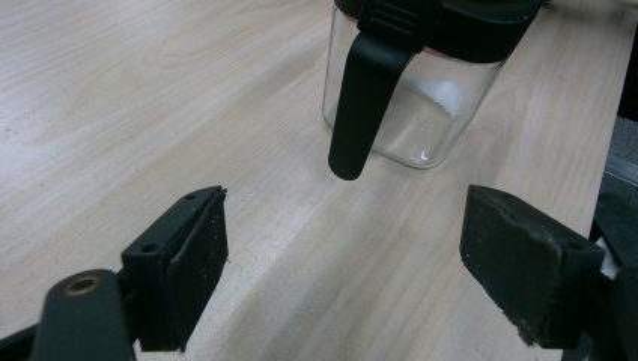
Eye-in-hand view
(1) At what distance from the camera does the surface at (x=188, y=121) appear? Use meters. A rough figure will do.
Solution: 0.18 m
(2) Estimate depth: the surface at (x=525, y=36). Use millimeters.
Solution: 264 mm
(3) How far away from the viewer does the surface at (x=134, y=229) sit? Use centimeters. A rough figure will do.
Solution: 14 cm
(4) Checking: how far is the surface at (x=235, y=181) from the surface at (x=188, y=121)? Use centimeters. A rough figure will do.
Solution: 5 cm
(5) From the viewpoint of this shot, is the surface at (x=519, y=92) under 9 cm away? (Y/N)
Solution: N
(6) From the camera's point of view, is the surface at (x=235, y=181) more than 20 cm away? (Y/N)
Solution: N
